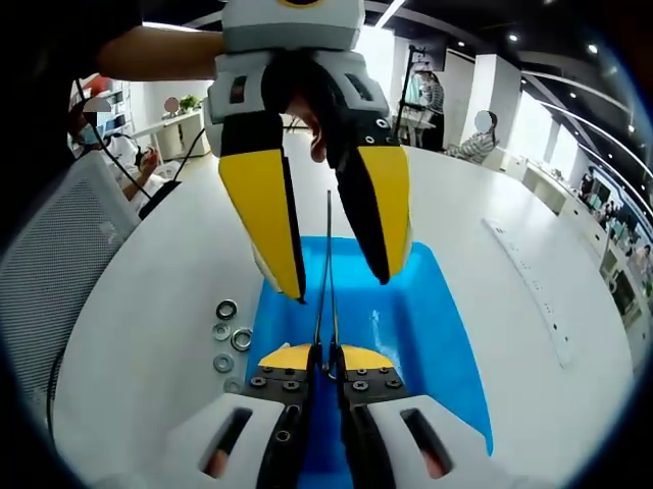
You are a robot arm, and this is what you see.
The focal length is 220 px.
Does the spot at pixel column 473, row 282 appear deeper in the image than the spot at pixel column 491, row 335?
yes
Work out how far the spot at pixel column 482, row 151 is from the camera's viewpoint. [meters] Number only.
1.460
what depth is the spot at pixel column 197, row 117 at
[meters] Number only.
2.295
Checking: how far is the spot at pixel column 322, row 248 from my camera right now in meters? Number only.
0.159
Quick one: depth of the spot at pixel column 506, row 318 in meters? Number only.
0.166
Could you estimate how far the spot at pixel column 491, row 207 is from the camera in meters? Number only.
0.368
